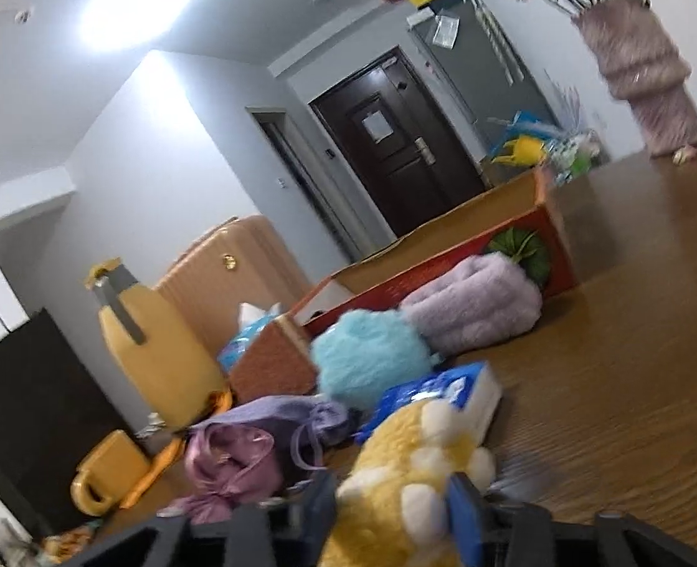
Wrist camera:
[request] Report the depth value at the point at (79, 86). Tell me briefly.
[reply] Estimated at 2.69m.
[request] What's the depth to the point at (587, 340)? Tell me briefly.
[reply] Looks like 0.26m.
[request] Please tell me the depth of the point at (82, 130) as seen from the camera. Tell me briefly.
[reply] Somewhere near 3.25m.
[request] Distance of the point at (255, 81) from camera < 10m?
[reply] yep
